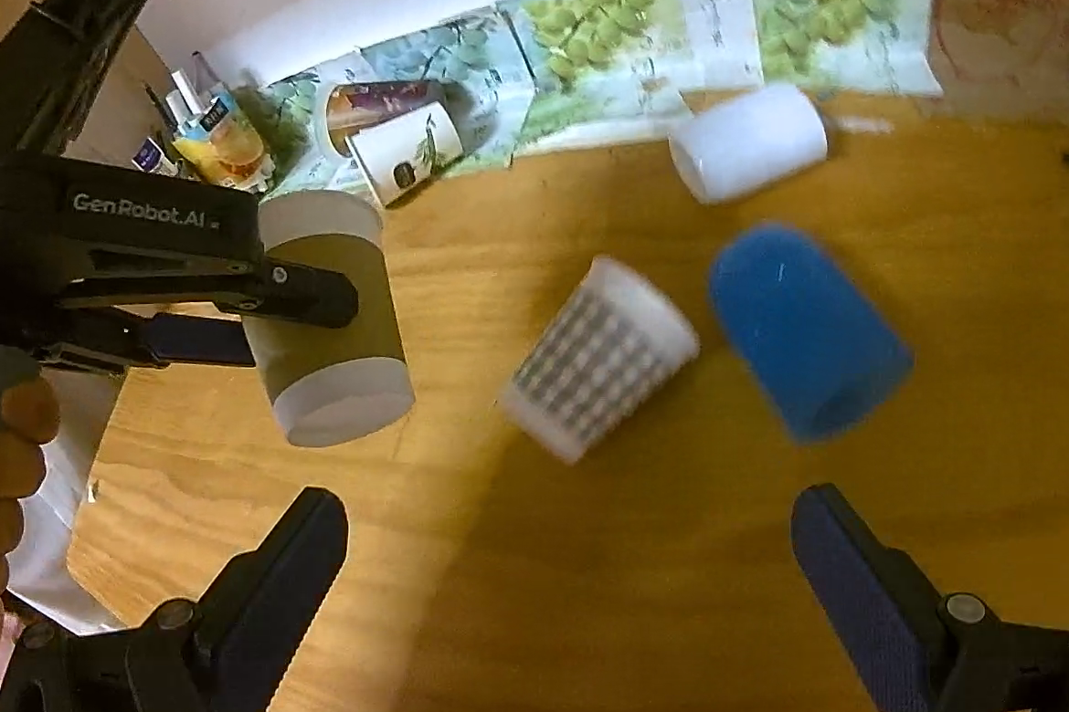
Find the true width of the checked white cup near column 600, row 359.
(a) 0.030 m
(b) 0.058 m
b
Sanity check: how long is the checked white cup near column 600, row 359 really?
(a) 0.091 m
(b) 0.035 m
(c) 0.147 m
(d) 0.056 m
a
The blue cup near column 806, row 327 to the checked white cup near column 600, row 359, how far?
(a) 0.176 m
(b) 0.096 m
b
